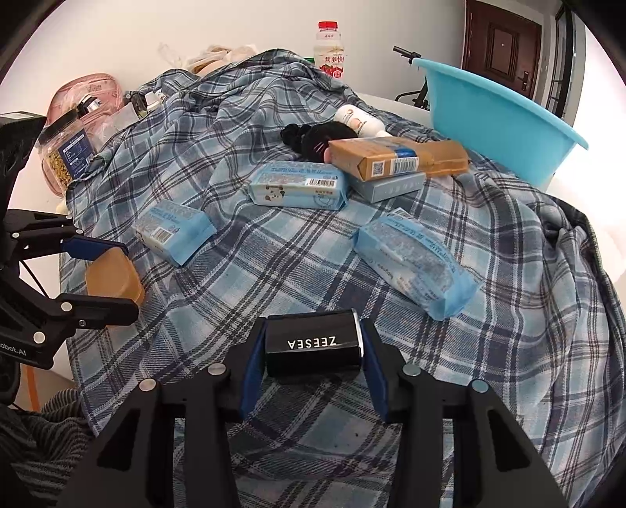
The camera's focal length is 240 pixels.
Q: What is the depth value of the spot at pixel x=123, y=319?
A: About 107 mm
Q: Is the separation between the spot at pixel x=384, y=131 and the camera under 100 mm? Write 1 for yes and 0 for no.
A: 0
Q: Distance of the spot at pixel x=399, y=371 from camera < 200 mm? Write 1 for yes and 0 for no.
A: 1
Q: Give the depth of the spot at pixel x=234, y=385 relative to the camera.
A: About 71 mm
